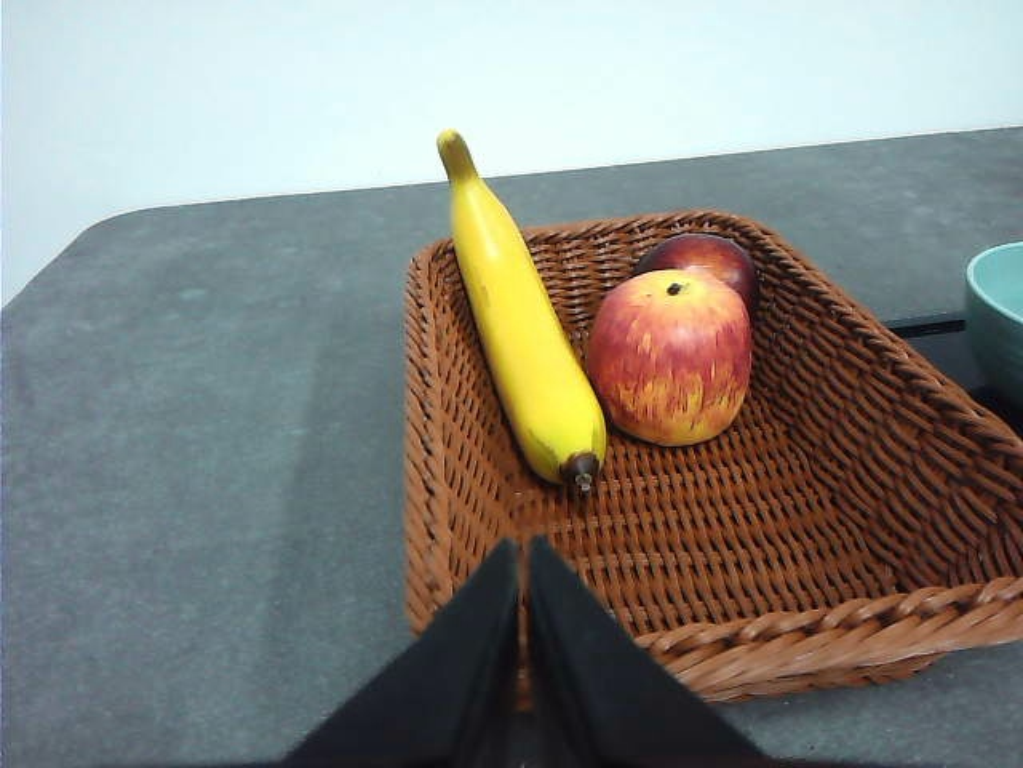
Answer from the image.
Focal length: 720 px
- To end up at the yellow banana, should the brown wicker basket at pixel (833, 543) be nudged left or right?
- left
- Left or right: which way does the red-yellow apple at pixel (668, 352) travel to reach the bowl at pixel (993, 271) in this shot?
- right
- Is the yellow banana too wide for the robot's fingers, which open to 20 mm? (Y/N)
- Y
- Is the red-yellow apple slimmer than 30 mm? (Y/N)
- N
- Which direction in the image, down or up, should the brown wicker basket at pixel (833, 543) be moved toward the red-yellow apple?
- up
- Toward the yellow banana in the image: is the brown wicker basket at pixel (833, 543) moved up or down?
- up
